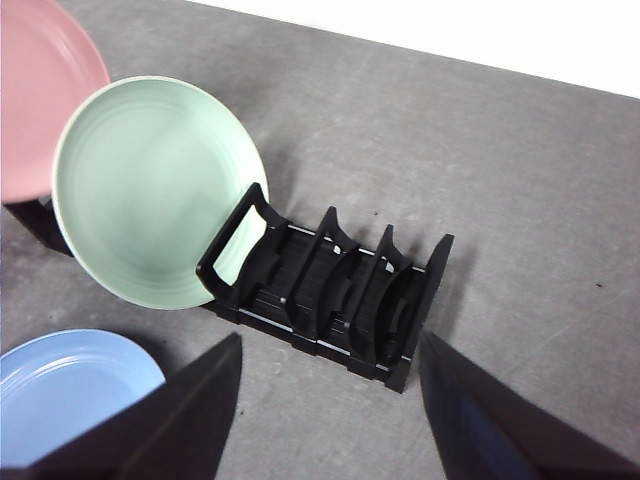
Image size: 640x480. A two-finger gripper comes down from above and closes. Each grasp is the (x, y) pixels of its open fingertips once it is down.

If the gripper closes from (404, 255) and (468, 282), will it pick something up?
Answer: Yes

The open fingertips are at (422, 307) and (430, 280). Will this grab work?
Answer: No

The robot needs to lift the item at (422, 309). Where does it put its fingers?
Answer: [[407, 285], [447, 299]]

